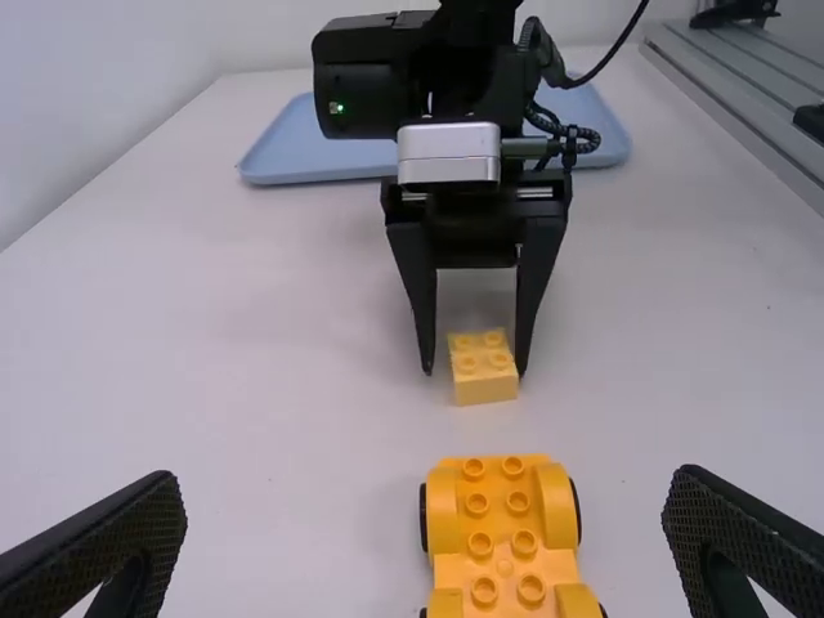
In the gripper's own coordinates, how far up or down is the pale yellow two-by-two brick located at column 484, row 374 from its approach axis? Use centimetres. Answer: 6.7 centimetres down.
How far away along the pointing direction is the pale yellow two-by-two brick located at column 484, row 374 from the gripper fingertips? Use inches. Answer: 5.7 inches.
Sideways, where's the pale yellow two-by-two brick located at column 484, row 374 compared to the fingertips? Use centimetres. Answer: 3.1 centimetres to the right.
